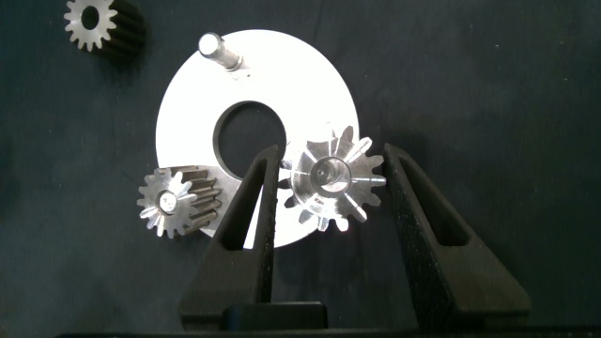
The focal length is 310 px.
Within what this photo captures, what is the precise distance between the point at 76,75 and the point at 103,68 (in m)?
0.027

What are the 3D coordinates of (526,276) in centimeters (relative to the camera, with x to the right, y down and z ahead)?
(12.0, 5.8, 16.4)

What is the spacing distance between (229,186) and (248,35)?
0.312ft

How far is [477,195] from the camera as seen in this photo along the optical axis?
16.8 centimetres

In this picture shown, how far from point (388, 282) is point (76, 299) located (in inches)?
9.79

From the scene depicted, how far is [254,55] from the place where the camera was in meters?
0.187

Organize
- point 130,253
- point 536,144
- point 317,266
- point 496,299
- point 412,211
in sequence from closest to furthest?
1. point 496,299
2. point 412,211
3. point 536,144
4. point 317,266
5. point 130,253

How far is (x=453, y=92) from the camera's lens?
0.168 meters

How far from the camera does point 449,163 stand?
0.170 meters

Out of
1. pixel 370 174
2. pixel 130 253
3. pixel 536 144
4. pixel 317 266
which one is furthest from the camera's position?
pixel 130 253

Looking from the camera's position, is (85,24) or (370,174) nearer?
(370,174)

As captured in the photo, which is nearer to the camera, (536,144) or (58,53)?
(536,144)

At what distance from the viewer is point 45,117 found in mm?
245

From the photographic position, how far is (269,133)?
195 mm

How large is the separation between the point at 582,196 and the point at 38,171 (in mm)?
375

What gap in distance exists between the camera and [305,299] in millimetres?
197

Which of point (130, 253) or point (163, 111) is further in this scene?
point (130, 253)

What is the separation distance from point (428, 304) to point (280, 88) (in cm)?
14.4

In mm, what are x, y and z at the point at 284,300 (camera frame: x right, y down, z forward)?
(-14, 87, 201)

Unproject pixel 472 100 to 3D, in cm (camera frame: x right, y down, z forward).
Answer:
(9.2, -3.8, 16.6)

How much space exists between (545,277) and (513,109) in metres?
0.092

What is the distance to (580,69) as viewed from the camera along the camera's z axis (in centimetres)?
15.3

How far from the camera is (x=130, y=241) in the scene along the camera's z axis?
230 mm
